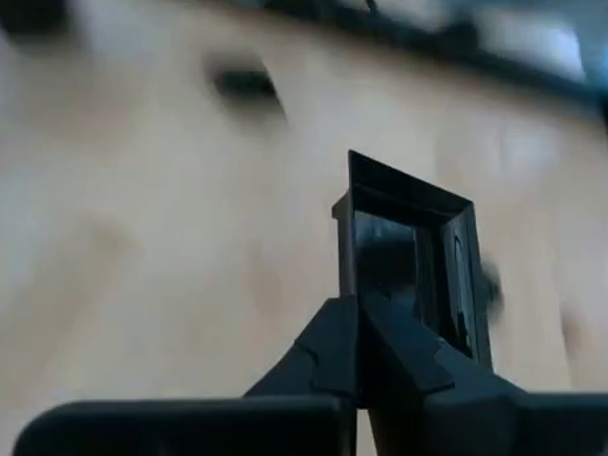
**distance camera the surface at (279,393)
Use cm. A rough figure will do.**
6 centimeters

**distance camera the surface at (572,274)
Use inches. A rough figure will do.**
12 inches

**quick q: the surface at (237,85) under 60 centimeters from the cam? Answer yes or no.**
yes

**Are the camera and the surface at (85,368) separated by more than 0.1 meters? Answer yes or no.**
yes

